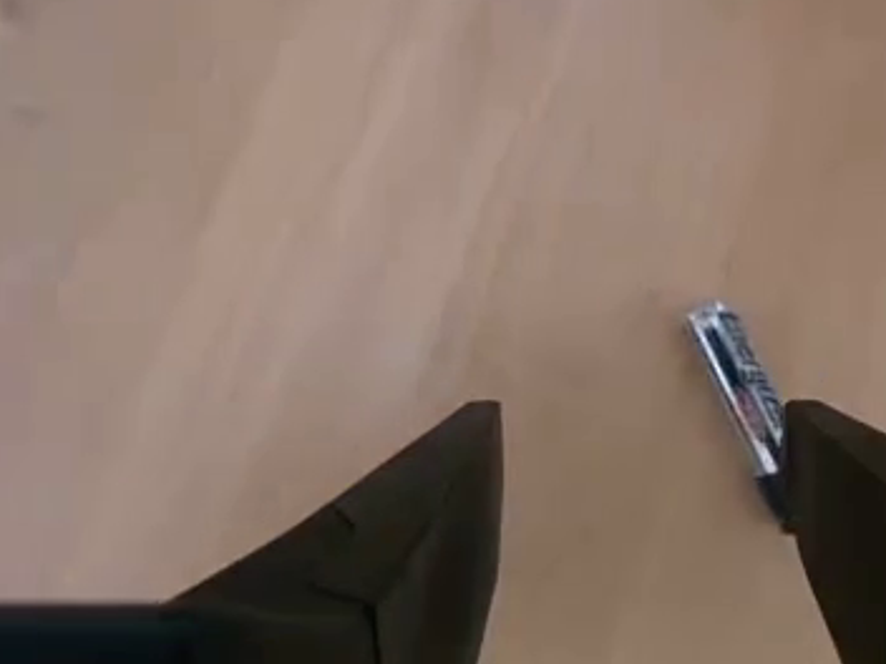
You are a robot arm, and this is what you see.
In the left-right direction, how far is the loose battery at (741,388) from the fingers? [m] A rough figure will do. Right 0.02 meters.
Determine the axial distance between the fingertips and the loose battery at (741,388). [m] A rough figure will do. 0.04 meters.
